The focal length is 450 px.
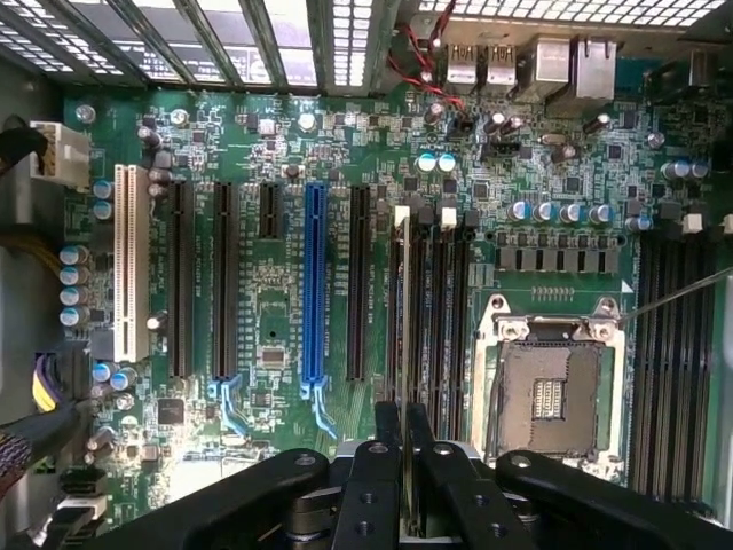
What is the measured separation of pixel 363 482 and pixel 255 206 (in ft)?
0.492

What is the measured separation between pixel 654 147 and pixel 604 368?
4.40 inches

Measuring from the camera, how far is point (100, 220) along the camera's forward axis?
202mm

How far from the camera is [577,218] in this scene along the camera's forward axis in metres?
0.211

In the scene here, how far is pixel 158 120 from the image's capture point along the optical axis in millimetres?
206

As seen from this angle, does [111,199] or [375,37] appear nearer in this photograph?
[375,37]

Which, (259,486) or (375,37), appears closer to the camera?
(259,486)

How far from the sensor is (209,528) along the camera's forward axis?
0.254 feet

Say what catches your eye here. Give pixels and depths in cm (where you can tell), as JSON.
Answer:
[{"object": "ram", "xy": [402, 331]}, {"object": "motherboard", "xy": [276, 309], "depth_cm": 21.3}]

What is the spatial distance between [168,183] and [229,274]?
0.159 ft

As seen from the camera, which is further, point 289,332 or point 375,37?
point 289,332

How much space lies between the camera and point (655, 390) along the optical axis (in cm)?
22.5

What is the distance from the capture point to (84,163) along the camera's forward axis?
198 mm

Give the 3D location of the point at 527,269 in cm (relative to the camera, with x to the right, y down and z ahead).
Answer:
(7.7, -0.5, 21.3)

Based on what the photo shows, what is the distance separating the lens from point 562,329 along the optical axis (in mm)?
220

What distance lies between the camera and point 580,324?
21.9 cm

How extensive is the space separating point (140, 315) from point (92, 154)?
0.078m

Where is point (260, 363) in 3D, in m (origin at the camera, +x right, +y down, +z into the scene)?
(-0.050, 0.040, 0.214)
